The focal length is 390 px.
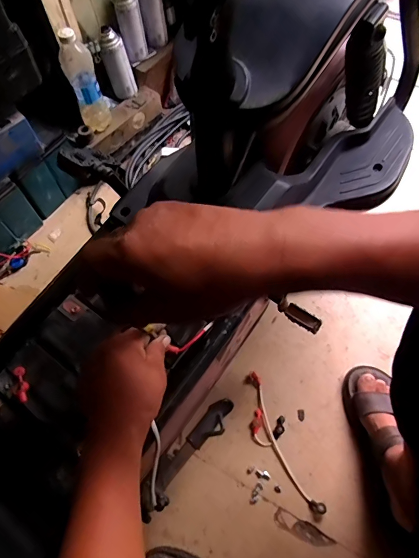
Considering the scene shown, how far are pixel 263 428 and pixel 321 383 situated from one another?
14.9 cm

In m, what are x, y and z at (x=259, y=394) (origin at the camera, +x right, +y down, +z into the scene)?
(0.100, 0.229, 0.783)

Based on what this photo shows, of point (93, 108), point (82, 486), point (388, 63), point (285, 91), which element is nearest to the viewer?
point (82, 486)

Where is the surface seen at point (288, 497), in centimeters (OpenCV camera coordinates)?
(14.2, 39.5, 70.9)

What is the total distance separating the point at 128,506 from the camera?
30.8 cm

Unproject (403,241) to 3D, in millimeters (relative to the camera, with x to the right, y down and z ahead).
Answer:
(120, -23, 244)

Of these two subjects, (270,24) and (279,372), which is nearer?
(270,24)

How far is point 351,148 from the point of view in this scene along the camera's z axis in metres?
0.622

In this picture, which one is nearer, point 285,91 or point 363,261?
point 363,261

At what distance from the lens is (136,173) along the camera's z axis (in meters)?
1.039

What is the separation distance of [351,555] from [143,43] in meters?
1.154

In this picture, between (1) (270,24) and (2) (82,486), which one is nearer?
(2) (82,486)

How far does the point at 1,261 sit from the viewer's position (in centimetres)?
93.8

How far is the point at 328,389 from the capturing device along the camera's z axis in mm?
795

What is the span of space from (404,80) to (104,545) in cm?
72.1

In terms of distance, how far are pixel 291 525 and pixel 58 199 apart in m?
0.881

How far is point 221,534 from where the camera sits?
0.691m

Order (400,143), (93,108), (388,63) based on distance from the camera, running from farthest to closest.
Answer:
1. (93,108)
2. (388,63)
3. (400,143)

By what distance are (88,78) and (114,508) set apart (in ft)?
2.835

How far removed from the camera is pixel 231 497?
2.339 ft

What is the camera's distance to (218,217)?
256 millimetres

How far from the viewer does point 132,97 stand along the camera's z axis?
1.011m

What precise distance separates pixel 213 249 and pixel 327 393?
2.133 ft
